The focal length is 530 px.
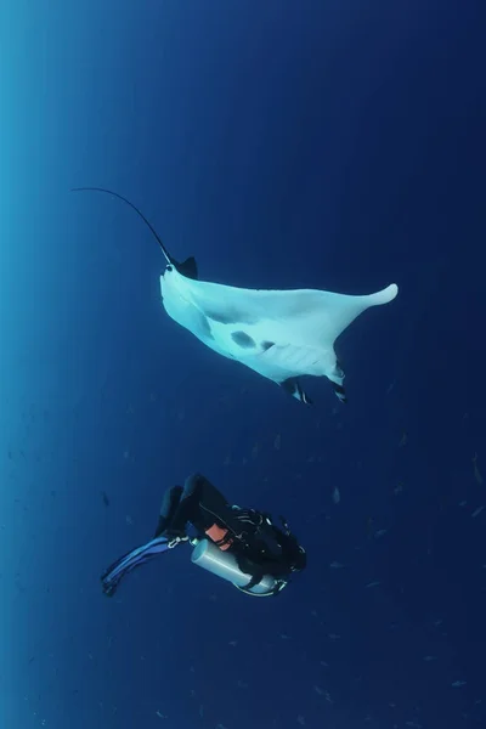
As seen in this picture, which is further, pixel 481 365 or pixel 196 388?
pixel 196 388

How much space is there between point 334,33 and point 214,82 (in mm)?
1503

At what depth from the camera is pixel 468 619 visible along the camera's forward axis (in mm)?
4008

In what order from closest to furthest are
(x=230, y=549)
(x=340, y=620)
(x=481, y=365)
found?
(x=230, y=549), (x=481, y=365), (x=340, y=620)

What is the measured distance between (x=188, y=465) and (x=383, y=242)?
137 inches

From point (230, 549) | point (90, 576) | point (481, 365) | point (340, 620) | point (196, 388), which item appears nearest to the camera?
point (230, 549)

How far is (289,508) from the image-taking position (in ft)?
17.1

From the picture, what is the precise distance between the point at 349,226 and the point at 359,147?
0.65 metres

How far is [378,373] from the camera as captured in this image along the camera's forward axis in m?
4.43

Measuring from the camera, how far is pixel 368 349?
4.51 metres

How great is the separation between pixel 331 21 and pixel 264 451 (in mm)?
3889

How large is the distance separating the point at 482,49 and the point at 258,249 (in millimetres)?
2445

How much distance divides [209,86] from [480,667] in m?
5.81

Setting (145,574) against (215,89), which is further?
(145,574)

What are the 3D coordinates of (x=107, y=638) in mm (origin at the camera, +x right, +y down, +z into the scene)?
(-1965, 3975, 7738)

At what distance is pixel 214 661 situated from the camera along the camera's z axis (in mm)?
5996

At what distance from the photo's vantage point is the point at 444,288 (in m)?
4.03

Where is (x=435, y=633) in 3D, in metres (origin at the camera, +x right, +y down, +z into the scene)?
(1.52, 2.12, 4.21)

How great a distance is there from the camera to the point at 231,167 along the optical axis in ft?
18.2

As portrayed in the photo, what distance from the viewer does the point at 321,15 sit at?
14.6 ft

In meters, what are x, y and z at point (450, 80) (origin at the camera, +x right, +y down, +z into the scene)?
(1.52, -2.08, 3.91)

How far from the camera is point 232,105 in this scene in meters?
5.39

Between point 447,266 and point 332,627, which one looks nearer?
point 447,266
